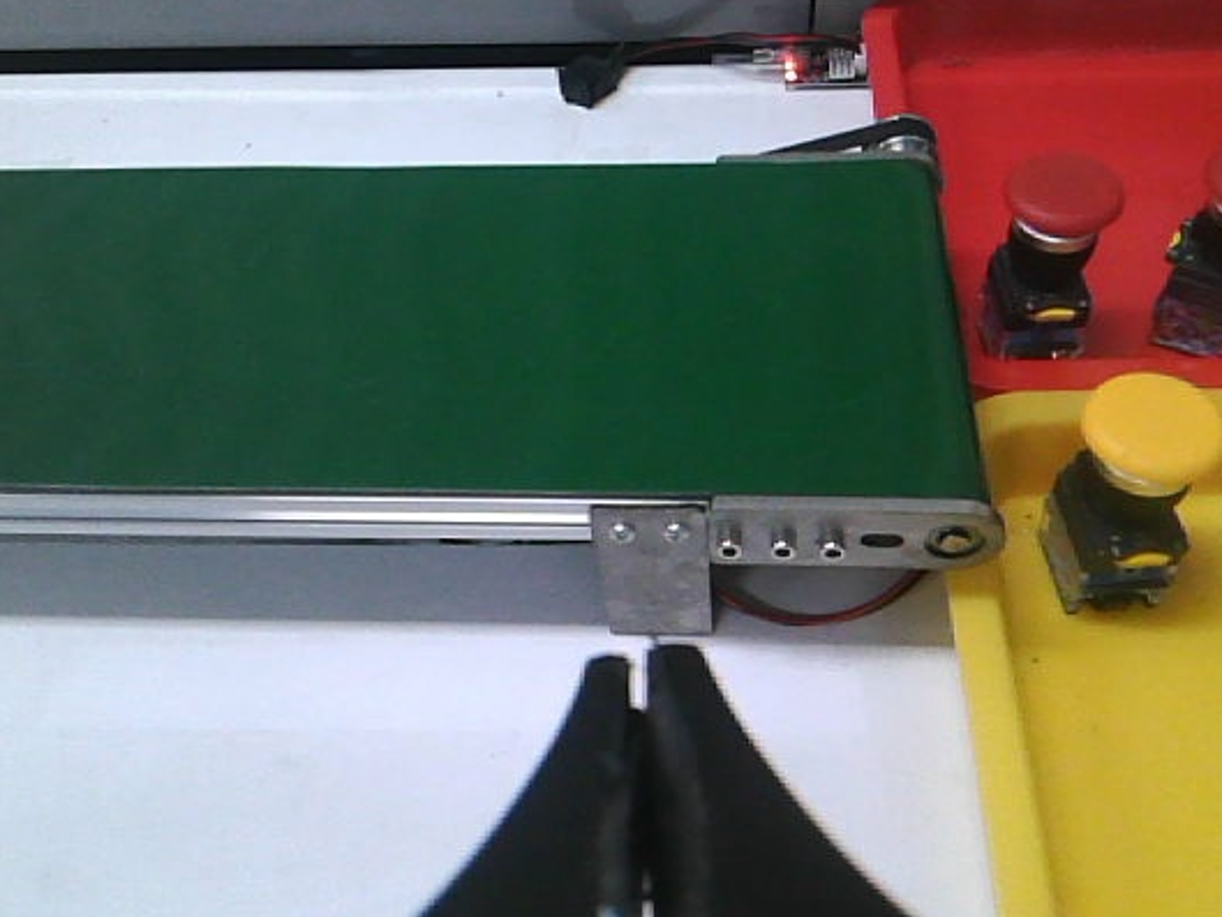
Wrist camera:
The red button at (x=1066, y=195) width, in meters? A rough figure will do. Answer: 0.04m
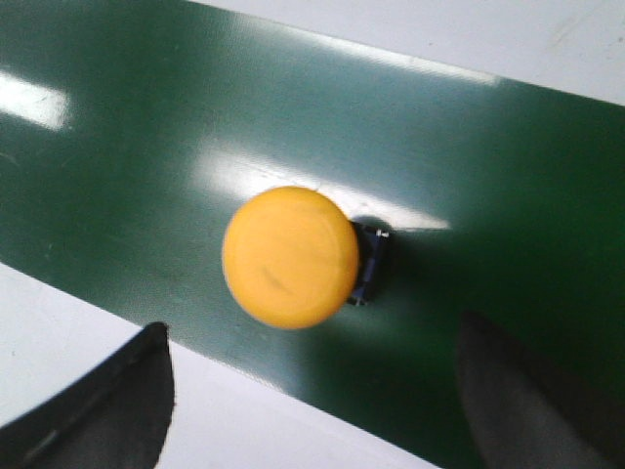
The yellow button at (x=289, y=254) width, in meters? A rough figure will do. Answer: 0.04m
